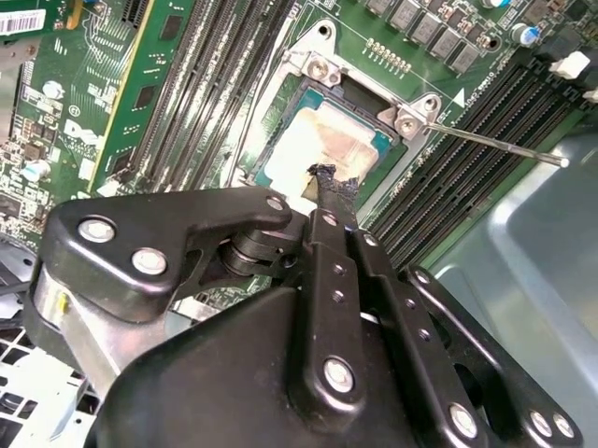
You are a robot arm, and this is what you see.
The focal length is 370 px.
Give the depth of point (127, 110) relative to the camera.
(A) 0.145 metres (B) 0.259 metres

A

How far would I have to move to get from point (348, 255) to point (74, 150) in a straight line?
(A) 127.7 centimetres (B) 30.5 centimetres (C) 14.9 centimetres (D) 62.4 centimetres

C

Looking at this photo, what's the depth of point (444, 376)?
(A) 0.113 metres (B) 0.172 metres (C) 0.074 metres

C

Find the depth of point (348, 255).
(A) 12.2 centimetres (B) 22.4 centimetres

A

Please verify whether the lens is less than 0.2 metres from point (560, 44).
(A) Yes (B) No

A

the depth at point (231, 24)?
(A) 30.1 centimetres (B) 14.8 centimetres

B

